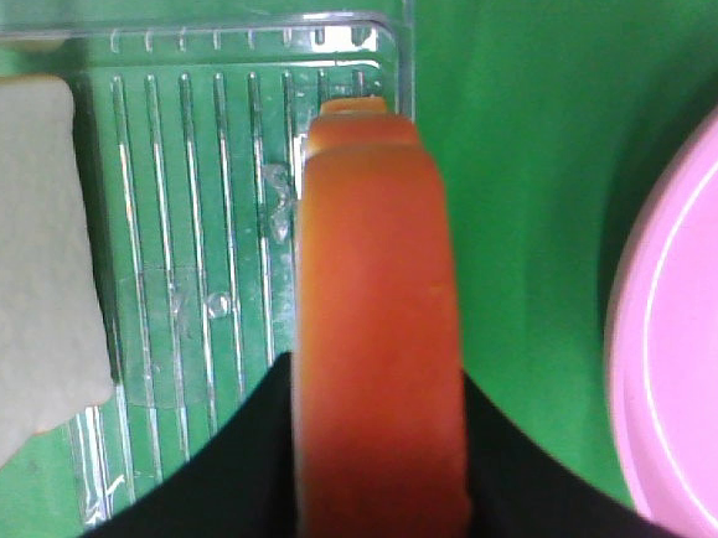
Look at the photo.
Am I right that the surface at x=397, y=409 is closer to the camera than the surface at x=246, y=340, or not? yes
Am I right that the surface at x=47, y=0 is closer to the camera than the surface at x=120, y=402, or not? yes
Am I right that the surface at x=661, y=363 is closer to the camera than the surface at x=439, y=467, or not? no
